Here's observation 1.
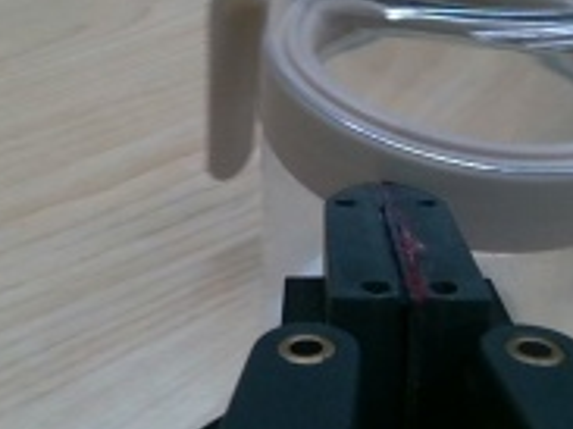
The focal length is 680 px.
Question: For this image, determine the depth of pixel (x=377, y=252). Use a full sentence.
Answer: From the lens, pixel (x=377, y=252) is about 8.9 centimetres away.

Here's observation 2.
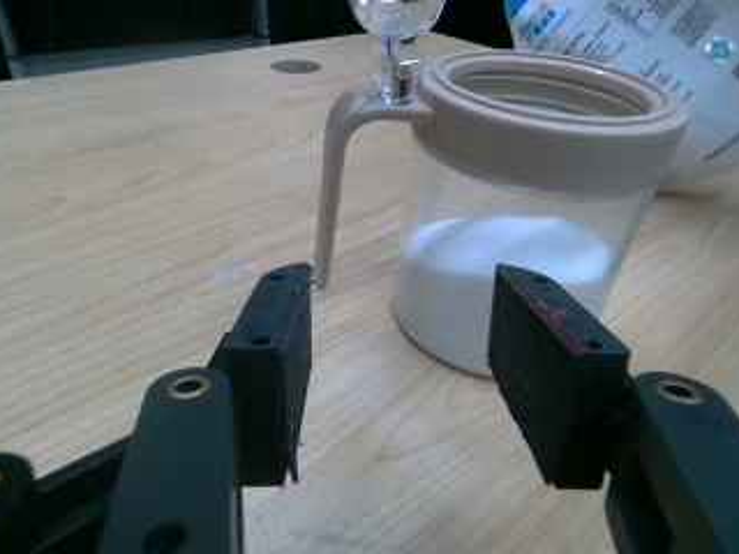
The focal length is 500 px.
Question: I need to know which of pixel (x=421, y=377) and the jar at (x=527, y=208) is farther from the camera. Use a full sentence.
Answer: For pixel (x=421, y=377) versus the jar at (x=527, y=208), the deeper object is pixel (x=421, y=377).

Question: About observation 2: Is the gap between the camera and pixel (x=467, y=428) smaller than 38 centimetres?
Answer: Yes

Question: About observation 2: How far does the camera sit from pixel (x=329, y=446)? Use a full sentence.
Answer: The camera is separated from pixel (x=329, y=446) by 15.4 centimetres.

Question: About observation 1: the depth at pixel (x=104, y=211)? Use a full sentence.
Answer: Along the camera's viewing axis, pixel (x=104, y=211) is 22.5 centimetres out.

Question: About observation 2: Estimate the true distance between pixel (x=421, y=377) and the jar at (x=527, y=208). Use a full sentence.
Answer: Between pixel (x=421, y=377) and the jar at (x=527, y=208), the distance is 7.2 centimetres.

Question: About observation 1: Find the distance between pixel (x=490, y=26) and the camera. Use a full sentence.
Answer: The scene depth at pixel (x=490, y=26) is 11.1 centimetres.

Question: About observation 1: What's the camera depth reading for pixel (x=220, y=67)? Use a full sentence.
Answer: From where the picture was taken, pixel (x=220, y=67) is about 17.5 centimetres away.

